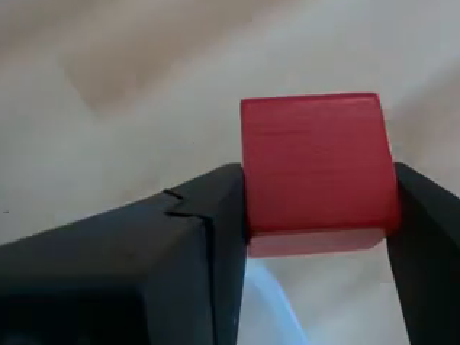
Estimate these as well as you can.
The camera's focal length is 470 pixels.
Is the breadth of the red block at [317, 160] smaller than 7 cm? Yes
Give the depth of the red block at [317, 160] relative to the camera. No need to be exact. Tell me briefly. Looks like 9 cm.
